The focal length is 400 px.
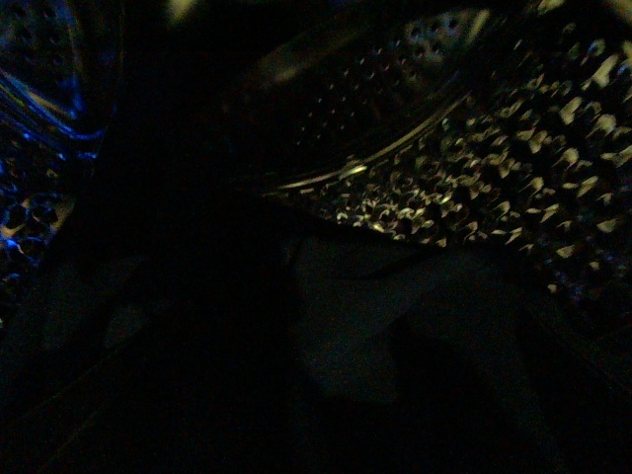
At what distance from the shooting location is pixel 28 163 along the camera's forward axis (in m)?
0.32

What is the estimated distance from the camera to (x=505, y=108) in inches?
13.97

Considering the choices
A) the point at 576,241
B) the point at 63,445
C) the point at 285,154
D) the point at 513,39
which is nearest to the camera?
the point at 63,445

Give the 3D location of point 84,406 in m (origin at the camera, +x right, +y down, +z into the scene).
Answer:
(-0.038, 0.027, 0.064)

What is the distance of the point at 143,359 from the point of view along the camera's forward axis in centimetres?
7.7

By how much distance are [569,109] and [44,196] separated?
42.1 centimetres

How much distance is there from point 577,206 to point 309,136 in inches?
10.64

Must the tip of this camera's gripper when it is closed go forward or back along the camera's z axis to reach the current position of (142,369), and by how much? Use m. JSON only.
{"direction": "back", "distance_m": 0.026}

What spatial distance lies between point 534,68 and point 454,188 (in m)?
0.12

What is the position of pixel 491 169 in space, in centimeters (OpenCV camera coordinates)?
(15.5, -6.5, 34.7)

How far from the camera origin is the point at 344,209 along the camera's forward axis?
1.438 feet

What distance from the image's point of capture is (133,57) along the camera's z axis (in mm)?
302

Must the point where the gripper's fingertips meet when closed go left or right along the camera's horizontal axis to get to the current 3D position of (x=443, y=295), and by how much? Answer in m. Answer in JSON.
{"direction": "right", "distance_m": 0.044}

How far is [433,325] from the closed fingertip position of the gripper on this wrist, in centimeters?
6.5

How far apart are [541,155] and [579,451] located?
0.29 meters

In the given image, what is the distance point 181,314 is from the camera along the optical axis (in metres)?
0.09

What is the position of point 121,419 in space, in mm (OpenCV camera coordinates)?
(-35, 32, 70)

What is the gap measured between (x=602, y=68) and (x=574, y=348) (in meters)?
0.30

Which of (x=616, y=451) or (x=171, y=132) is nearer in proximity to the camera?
(x=616, y=451)

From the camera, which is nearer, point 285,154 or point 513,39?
point 513,39

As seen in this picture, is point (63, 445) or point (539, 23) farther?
point (539, 23)

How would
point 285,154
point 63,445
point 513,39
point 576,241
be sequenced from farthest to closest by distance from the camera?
point 285,154
point 513,39
point 576,241
point 63,445

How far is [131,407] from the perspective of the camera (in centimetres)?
7.3

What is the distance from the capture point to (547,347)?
3.41 inches

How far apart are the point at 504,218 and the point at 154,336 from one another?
306 mm

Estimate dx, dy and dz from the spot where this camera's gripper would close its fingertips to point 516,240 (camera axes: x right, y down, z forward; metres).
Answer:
(0.149, -0.023, 0.205)

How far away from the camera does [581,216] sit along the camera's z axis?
10.83 inches
